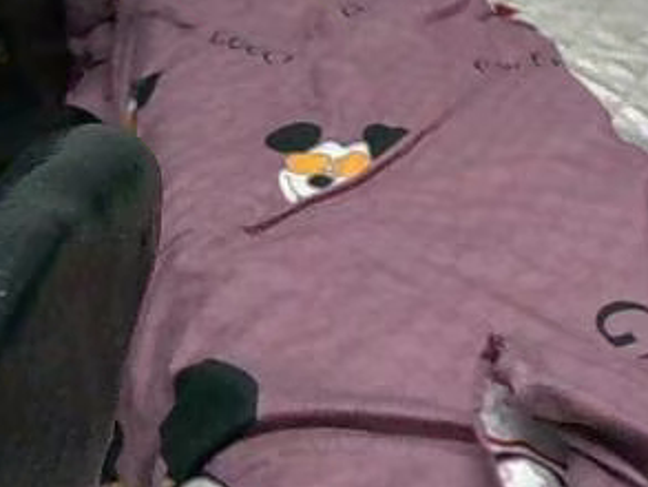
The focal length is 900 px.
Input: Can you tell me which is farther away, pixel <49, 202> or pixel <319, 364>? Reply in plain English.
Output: Of pixel <49, 202> and pixel <319, 364>, the more distant from the viewpoint is pixel <319, 364>.
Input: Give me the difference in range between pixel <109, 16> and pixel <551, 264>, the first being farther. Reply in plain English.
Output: The extra depth of pixel <109, 16> over pixel <551, 264> is 0.636 meters.
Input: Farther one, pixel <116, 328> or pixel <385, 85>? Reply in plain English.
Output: Ranking pixel <116, 328> and pixel <385, 85> by depth, the farther comes out as pixel <385, 85>.
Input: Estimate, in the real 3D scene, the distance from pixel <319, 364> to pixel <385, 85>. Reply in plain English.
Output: The distance separating pixel <319, 364> and pixel <385, 85> is roughly 0.371 meters.
